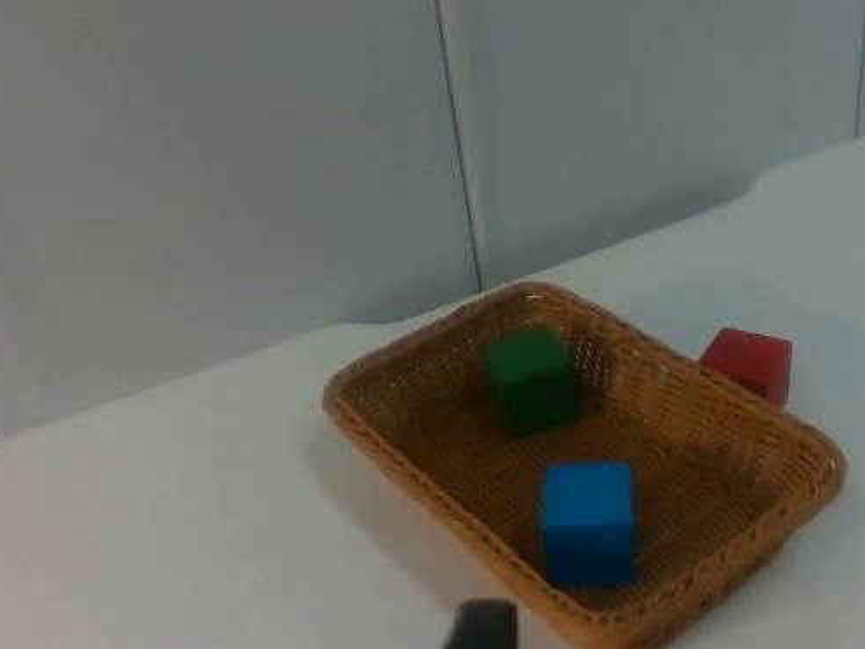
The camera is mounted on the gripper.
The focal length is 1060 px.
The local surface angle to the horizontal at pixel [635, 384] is 74 deg.
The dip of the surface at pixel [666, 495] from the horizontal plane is 1 deg.
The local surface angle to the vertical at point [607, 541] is 1 deg.
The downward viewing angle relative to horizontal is 34 deg.
